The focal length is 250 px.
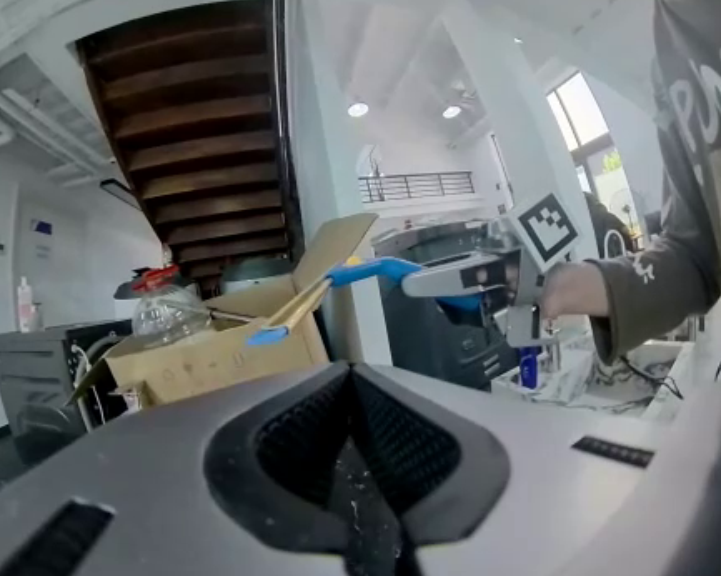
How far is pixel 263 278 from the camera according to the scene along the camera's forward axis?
59.19 inches

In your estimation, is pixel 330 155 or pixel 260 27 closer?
pixel 330 155

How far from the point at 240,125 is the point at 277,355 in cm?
174.8

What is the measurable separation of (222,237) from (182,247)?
51.6 centimetres

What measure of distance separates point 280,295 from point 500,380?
2.711 feet

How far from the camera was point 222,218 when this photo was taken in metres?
2.169

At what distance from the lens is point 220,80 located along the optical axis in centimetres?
112.8

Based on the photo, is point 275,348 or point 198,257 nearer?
point 275,348

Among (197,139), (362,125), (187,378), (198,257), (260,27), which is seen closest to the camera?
(187,378)

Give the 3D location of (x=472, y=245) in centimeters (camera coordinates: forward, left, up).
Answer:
(101.6, -47.6, 17.0)

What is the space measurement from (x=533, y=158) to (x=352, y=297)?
3.214ft

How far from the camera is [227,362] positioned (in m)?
0.521

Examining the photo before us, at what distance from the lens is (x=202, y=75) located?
104.6cm

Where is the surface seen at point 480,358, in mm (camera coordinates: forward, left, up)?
(1013, -498, -305)

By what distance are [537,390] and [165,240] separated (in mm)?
2833

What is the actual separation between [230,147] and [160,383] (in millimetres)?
1719

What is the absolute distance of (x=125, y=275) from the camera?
2.885 meters

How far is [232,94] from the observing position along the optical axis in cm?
127.9

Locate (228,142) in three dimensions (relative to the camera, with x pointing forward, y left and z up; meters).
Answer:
(1.525, 0.988, 1.067)

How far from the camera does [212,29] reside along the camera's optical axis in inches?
33.01

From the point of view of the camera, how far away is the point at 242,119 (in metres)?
1.401

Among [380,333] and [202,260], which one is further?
[202,260]

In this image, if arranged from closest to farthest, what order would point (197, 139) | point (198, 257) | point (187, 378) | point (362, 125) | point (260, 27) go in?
point (187, 378), point (260, 27), point (197, 139), point (198, 257), point (362, 125)
